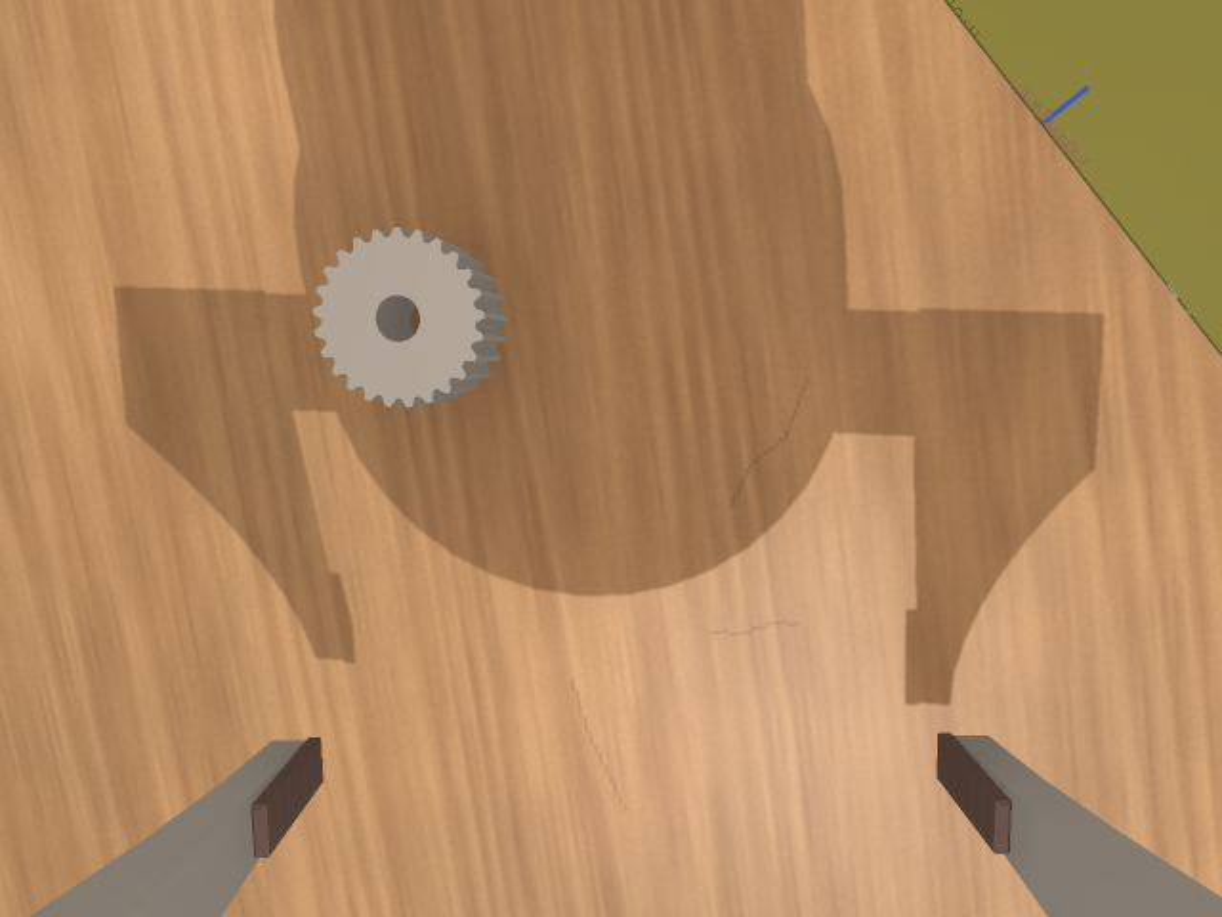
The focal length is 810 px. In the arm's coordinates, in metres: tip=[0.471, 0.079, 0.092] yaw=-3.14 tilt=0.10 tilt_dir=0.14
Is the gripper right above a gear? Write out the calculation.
Gear: pixel (384, 318)
Going straight down, the gripper lands at: (636, 707)
Gap right in the image ~ -0.037 m
Gap up in the image ~ 0.066 m
Image right, in the arm's axes = (cos(yaw), sin(yaw)) = (cos(-3.14), sin(-3.14)) = (-1.000, -0.002)
Image up, in the arm's axes = (-sin(yaw), cos(yaw)) = (0.002, -1.000)
Move = gap right * image right + gap up * image up = -0.037 * (-1.000, -0.002) + 0.066 * (0.002, -1.000) = (0.037, -0.066) m
Target = tip + move = (0.471, 0.079) + (0.037, -0.066) = (0.508, 0.013) m
Length of the move = sqrt(0.037**2 + (-0.066)**2) = 0.076 m
Lined up (within 0.02 m)? 0.076 >= 0.02, so no
